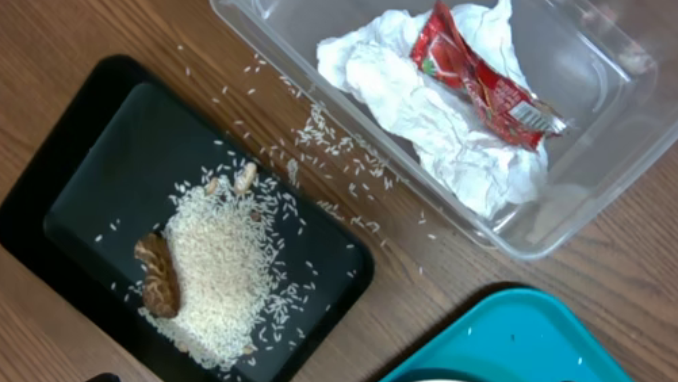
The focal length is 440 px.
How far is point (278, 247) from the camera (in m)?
0.37
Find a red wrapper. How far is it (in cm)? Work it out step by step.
Location: (518, 118)
Edge pixels: (424, 28), (540, 141)
Apparent span = √((540 − 424)² + (141 − 28)²) = 162 px
Physical span ≈ 11.7 cm
Depth = focal length × physical span ÷ apparent span = 440 × 11.7 ÷ 162 = 31.8 cm
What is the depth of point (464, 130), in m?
0.31
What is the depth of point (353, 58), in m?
0.31
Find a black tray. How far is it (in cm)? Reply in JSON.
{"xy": [113, 160], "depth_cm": 37.7}
